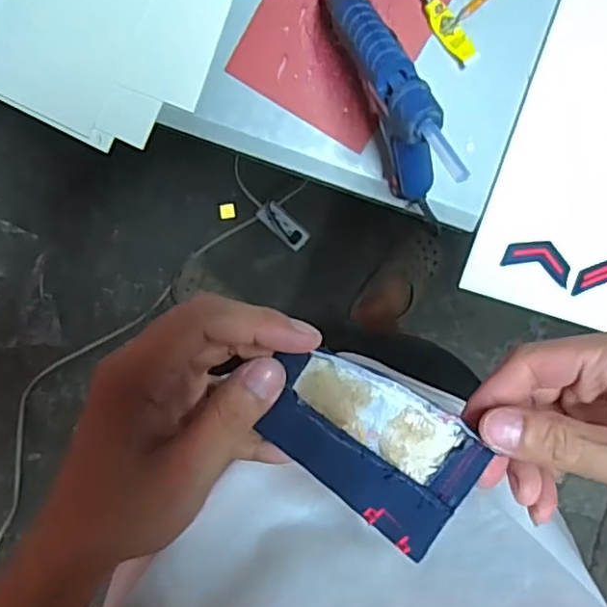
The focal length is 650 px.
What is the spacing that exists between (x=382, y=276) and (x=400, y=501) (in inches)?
40.24

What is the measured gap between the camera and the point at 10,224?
4.153 ft

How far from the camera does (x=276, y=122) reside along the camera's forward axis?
576 millimetres

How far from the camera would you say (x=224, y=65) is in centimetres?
56.2

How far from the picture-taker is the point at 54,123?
1.828 ft

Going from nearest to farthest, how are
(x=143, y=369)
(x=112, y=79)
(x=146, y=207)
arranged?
1. (x=143, y=369)
2. (x=112, y=79)
3. (x=146, y=207)

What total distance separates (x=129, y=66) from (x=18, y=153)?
0.779 meters

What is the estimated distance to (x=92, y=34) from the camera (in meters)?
0.553

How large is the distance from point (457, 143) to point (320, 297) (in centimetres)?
76.5

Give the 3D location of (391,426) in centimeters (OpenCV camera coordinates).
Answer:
(3.7, 5.1, 27.3)

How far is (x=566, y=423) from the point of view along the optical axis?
260 millimetres

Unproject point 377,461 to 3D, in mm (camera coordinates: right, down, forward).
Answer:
(31, 66, 272)

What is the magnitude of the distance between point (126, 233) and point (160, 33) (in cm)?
75.2

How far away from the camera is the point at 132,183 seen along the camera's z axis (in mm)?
1245

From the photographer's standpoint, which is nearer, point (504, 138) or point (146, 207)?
point (504, 138)

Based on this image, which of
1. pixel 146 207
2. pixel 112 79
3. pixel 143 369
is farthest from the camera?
pixel 146 207

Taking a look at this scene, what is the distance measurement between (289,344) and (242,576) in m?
0.126

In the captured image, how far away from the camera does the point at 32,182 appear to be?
4.087ft

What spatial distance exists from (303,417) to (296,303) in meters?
1.054

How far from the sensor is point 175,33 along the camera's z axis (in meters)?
0.556

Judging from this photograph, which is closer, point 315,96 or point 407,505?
point 407,505

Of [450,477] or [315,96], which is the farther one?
[315,96]

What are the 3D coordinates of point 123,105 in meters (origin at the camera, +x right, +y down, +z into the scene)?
(-0.156, -0.172, 0.562)
